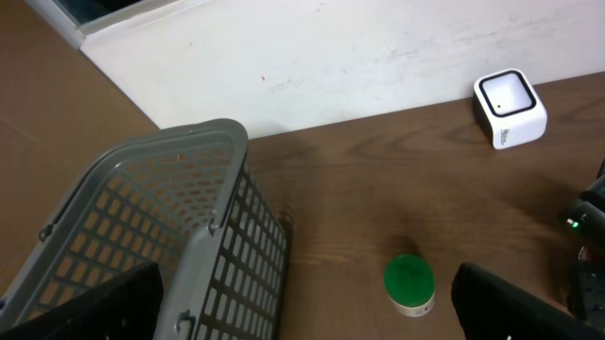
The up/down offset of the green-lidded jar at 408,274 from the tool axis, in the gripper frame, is 238 millimetres down.
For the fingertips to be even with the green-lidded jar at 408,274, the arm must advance 241 millimetres.
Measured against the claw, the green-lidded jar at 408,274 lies right.
